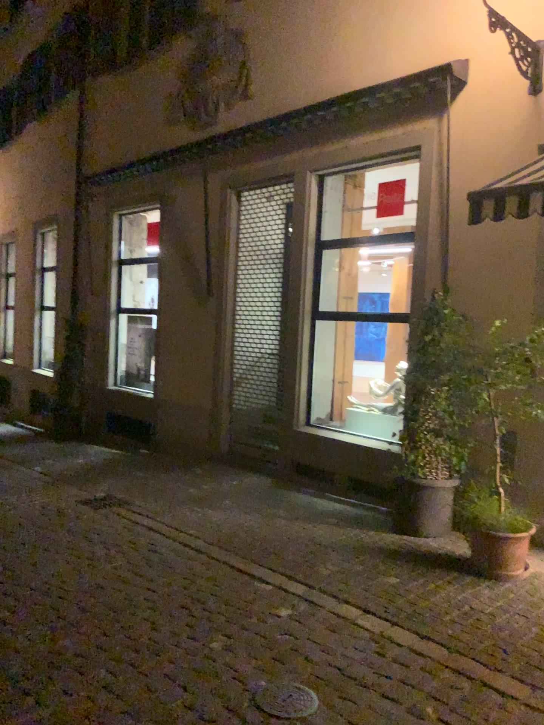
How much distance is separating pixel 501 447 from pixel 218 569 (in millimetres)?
2293

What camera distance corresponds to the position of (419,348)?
15.4 ft

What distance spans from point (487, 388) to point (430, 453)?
2.10ft

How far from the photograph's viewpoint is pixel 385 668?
126 inches

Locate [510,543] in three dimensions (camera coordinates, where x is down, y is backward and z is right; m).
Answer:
(1.34, -4.27, 1.69)

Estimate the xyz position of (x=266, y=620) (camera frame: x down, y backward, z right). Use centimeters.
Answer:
(162, -369, -3)

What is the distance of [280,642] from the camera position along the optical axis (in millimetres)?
3412

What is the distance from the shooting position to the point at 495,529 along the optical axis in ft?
13.8

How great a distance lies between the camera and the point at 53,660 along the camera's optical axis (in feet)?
10.2

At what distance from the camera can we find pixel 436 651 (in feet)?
11.1

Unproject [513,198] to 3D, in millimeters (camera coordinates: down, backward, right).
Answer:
(-1018, -3941, 1575)

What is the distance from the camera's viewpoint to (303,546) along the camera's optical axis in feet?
15.9

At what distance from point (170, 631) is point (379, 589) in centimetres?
149

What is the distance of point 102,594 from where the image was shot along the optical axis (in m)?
3.93

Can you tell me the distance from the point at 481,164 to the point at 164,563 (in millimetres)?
3668

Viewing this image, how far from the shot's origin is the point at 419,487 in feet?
15.3
